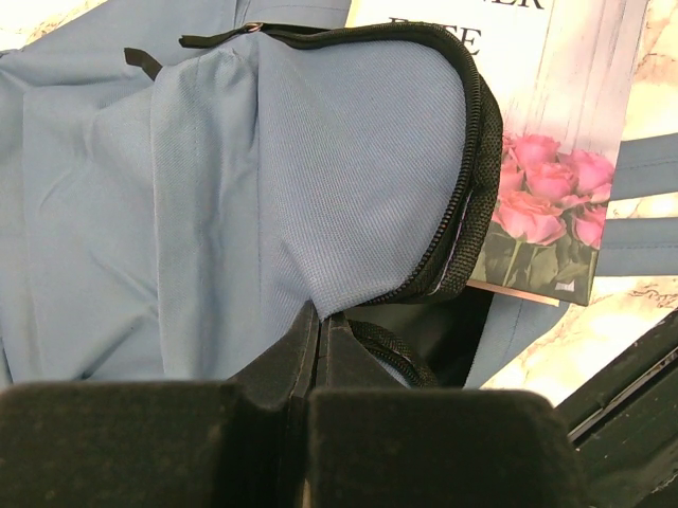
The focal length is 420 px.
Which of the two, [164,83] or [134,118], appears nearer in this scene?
[164,83]

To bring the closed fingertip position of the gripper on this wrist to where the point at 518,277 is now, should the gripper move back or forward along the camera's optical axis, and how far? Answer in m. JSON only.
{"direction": "forward", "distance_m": 0.057}

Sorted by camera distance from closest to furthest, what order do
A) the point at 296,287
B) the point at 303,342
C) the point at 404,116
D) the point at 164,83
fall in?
the point at 303,342, the point at 296,287, the point at 404,116, the point at 164,83

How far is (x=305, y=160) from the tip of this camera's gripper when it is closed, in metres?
0.06

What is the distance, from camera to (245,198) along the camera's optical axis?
24.4 centimetres

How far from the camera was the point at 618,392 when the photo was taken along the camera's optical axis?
1.074 ft

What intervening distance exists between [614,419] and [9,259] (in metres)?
0.49

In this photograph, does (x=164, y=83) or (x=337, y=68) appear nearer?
(x=337, y=68)

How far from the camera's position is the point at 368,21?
238 millimetres

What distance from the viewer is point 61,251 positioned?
308 millimetres

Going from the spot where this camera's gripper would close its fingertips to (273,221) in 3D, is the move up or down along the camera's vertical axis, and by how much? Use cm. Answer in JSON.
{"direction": "up", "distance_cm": 3.3}

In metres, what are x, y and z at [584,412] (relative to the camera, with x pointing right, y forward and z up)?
(0.195, 0.330, -0.123)

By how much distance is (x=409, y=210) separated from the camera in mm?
148

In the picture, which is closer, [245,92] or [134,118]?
[245,92]

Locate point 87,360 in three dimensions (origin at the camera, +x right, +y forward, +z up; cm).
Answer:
(-19.0, 30.7, -7.6)

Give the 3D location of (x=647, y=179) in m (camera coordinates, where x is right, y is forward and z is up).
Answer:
(0.233, 0.313, 0.061)

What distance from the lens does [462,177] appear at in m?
0.14

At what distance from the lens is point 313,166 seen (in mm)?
163

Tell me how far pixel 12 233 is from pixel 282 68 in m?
0.27

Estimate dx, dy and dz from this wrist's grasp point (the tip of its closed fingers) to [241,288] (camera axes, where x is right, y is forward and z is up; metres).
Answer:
(-0.054, 0.100, 0.001)

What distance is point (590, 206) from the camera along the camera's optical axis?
205 millimetres

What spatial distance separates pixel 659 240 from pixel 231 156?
31.8cm

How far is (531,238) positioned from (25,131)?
14.19 inches

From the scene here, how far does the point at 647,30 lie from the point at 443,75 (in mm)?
250

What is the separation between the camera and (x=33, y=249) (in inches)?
12.33

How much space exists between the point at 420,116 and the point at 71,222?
0.27 m

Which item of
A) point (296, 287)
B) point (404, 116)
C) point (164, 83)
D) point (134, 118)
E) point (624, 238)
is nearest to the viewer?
point (296, 287)
